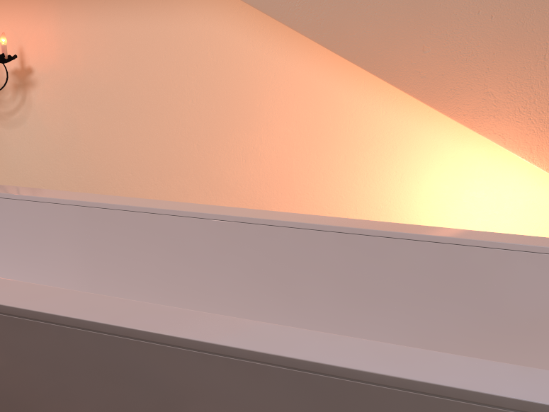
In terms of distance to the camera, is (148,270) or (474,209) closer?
(148,270)

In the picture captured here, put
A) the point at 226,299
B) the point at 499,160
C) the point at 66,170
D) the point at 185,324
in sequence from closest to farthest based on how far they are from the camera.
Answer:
the point at 185,324
the point at 226,299
the point at 499,160
the point at 66,170

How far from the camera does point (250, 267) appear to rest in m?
1.55

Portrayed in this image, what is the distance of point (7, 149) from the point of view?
3.64m

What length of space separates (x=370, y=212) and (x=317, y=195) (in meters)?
0.27

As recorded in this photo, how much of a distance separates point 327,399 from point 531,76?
1.39 metres

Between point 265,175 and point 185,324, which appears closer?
point 185,324

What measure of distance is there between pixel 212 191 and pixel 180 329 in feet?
7.96

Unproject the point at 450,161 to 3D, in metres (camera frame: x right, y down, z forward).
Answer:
(0.78, -0.19, 2.84)

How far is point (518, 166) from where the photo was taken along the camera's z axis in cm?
275

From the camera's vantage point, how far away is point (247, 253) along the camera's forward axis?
1.55 m

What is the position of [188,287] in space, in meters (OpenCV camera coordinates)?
(-0.23, 0.21, 1.62)

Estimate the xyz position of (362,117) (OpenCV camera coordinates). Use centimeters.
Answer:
(40, -40, 293)

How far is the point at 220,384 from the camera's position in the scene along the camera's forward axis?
0.83 m

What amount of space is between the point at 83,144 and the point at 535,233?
2.34 meters

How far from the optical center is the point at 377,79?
287 cm

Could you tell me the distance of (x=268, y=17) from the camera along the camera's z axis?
9.78 feet

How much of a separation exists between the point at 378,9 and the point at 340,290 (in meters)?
0.83

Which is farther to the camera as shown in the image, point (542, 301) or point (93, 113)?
point (93, 113)

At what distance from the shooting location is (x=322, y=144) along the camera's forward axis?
3.01 m

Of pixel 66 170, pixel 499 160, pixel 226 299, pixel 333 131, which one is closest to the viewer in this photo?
pixel 226 299

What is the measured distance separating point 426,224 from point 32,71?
7.45 feet

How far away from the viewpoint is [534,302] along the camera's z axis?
1.36 m
